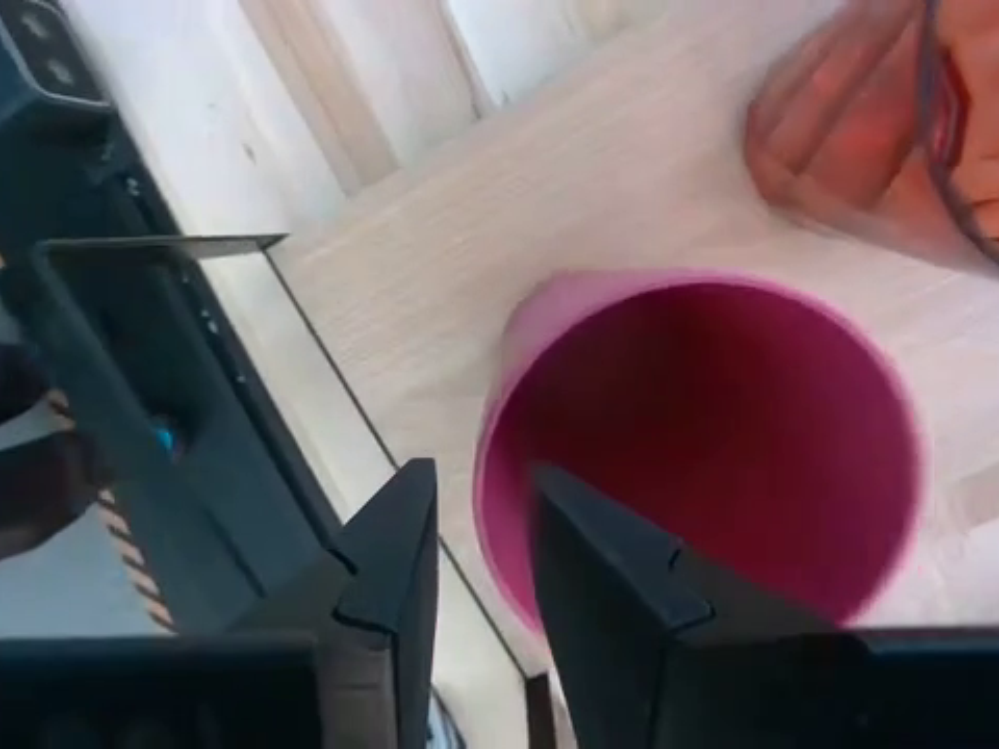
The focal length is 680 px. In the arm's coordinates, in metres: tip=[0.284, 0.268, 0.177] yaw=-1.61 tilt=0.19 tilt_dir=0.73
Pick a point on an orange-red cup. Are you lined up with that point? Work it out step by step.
Orange-red cup: pixel (935, 125)
Where the gripper would land: (513, 341)
Offset right in the image: about 0.074 m
Offset up in the image: about 0.059 m
Image right, in the arm's axes = (cos(yaw), sin(yaw)) = (cos(-1.61), sin(-1.61)) = (-0.039, -0.999)
Image up, in the arm's axes = (-sin(yaw), cos(yaw)) = (0.999, -0.039)
Move = offset right * image right + offset up * image up = 0.074 * (-0.039, -0.999) + 0.059 * (0.999, -0.039) = (0.056, -0.076) m
Target = tip + move = (0.284, 0.268) + (0.056, -0.076) = (0.340, 0.192) m
Distance to move = sqrt(0.056^2 + (-0.076)^2) = 0.094 m
Lined up (within 0.02 m)? 0.094 >= 0.02, so no
